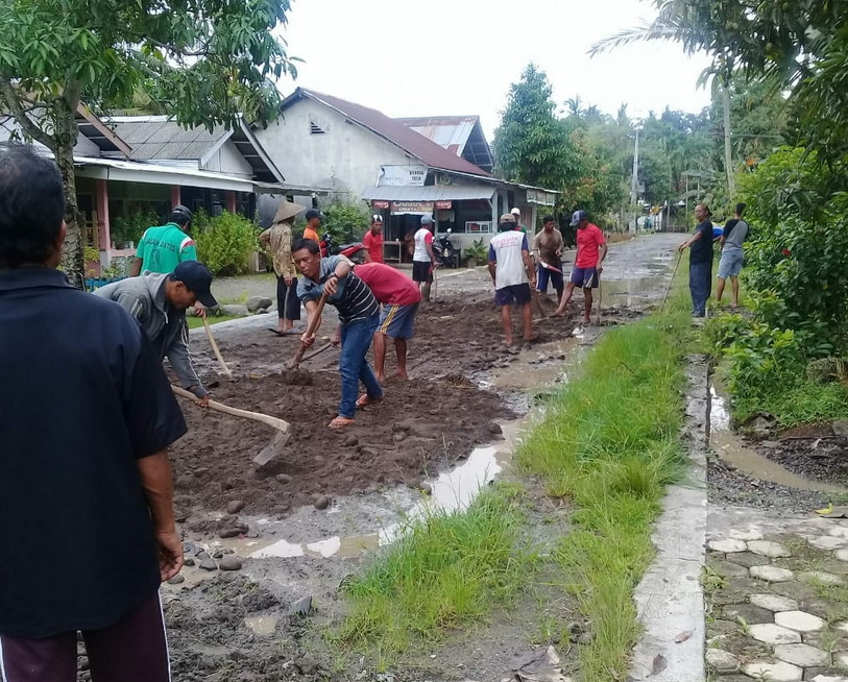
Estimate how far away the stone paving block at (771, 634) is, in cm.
327.3
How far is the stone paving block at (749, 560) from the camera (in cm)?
401.2
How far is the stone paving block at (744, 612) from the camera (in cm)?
345.9
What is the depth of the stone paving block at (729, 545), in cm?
419.5
